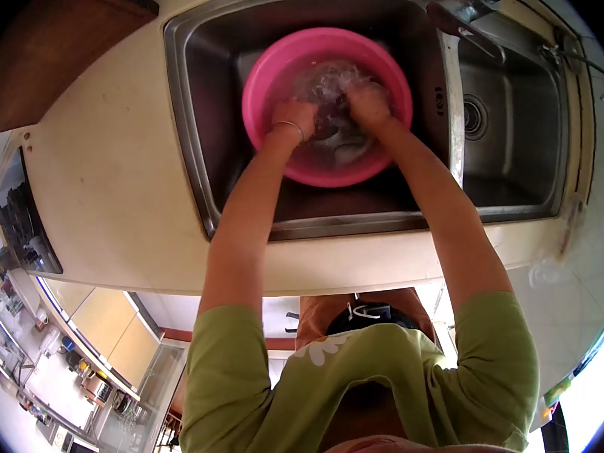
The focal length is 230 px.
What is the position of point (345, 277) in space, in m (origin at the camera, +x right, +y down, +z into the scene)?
(0.066, 0.076, 0.340)

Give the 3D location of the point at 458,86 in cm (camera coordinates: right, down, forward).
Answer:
(22.5, -20.2, 23.1)

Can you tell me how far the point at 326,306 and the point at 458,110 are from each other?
502 millimetres

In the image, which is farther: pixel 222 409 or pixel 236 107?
pixel 236 107

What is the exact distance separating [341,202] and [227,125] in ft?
0.854

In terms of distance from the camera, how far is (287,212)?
41.4cm

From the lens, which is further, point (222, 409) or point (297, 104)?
point (297, 104)

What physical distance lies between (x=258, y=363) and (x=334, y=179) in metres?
0.320

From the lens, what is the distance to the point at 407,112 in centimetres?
34.2

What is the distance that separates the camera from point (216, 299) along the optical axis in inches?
8.56

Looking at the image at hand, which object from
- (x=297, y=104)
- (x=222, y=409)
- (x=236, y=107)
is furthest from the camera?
(x=236, y=107)

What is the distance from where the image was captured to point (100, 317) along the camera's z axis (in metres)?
1.067

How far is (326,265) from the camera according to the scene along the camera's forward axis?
335mm

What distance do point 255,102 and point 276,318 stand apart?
1.318 metres

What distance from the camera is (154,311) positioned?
164.6 cm

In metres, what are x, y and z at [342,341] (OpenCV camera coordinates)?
(0.048, 0.134, 0.247)

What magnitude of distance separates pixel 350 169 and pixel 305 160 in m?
0.083

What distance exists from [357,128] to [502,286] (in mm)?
358

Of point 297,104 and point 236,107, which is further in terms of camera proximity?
point 236,107

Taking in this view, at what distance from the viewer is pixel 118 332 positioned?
46.70 inches

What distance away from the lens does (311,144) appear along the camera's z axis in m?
0.414

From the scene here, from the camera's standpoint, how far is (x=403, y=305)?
1.722ft

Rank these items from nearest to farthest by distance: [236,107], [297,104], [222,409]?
[222,409] < [297,104] < [236,107]
